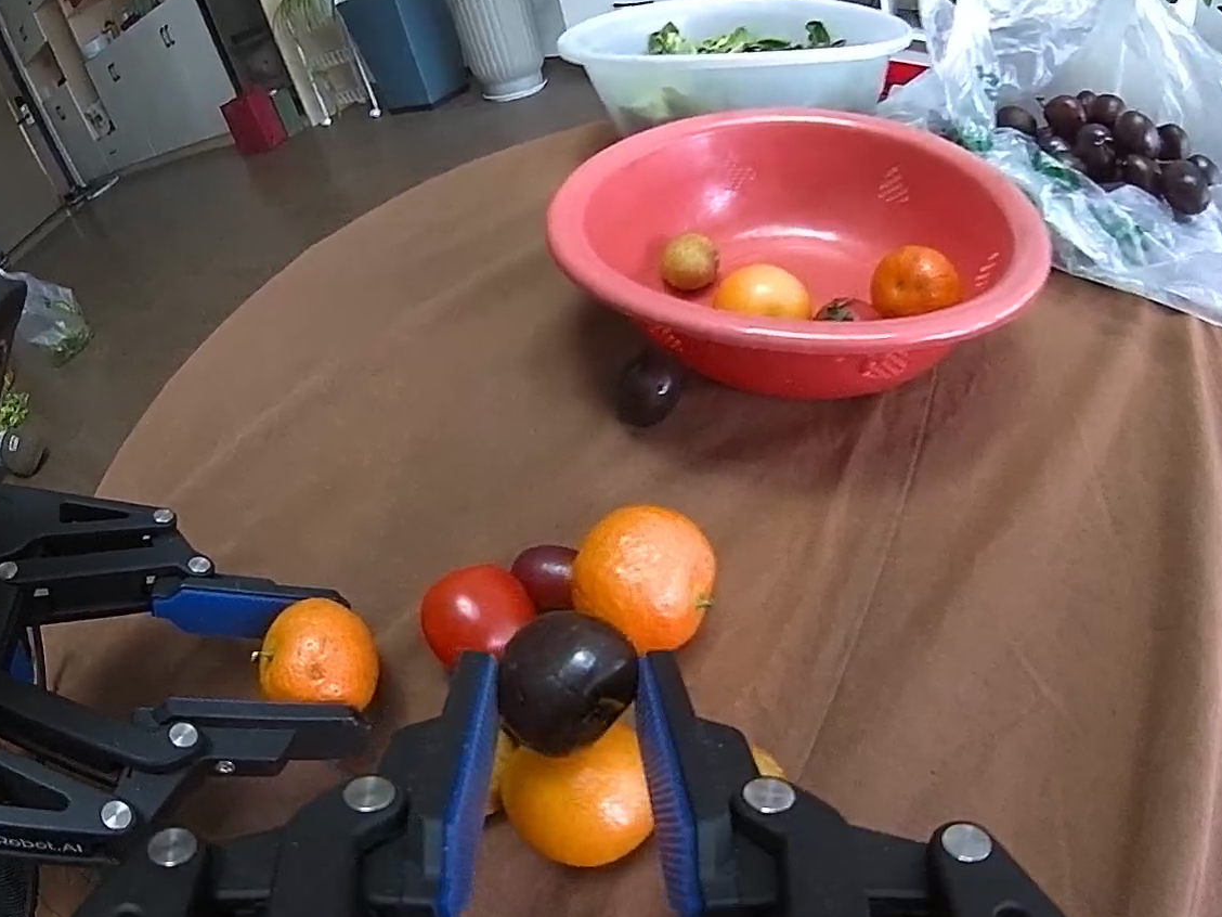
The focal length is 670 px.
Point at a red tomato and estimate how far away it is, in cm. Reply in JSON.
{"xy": [475, 608], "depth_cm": 17.3}
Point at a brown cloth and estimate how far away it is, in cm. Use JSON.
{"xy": [1094, 593], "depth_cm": 15.5}
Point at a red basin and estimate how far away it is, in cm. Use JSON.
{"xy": [806, 192], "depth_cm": 28.5}
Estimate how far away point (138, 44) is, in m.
2.514
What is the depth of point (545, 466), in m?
0.234
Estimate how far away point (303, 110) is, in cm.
246.2
